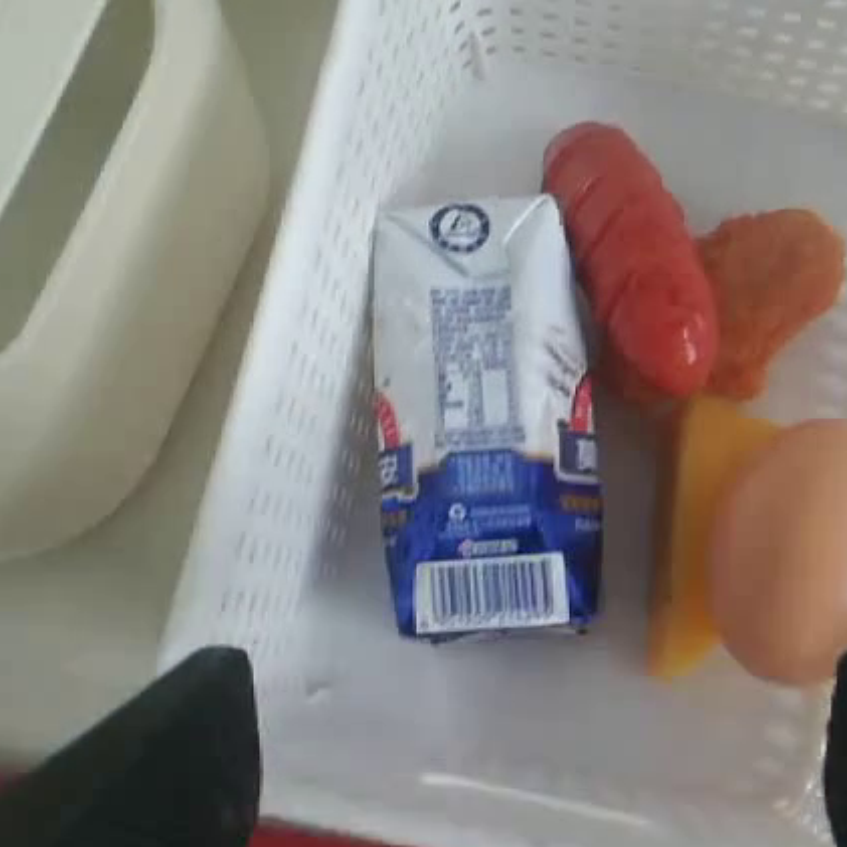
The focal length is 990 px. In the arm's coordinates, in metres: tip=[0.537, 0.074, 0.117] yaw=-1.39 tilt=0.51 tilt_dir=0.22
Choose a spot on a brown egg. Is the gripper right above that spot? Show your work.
Brown egg: at (817, 528)
Going straight down, the gripper lands at: (547, 656)
Offset right in the picture ≈ 0.051 m
Offset up in the picture ≈ 0.028 m
Picture right, in the arm's axes = (cos(yaw), sin(yaw)) = (cos(-1.39), sin(-1.39)) = (0.180, -0.984)
Picture up, in the arm's axes = (-sin(yaw), cos(yaw)) = (0.984, 0.180)
Move = offset right · picture right + offset up · picture up = 0.051 · (0.180, -0.984) + 0.028 · (0.984, 0.180) = (0.037, -0.045) m
Goal = tip + move = (0.537, 0.074) + (0.037, -0.045) = (0.574, 0.029) m
Length of the move = √(0.037² + (-0.045)²) = 0.058 m
Lined up (within 0.02 m)? 0.058 ≥ 0.02, so no
